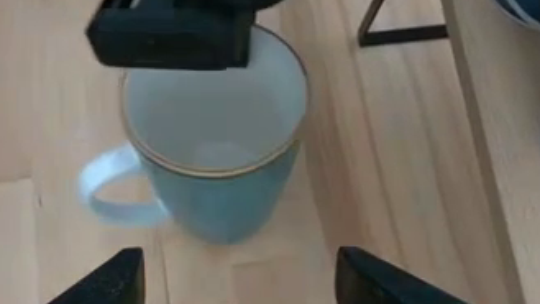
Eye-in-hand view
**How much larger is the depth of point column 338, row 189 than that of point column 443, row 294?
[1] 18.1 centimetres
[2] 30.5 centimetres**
2

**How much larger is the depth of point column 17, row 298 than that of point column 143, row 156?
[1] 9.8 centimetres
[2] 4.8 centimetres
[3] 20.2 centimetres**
1

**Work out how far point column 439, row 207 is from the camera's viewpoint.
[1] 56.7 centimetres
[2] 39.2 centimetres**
2

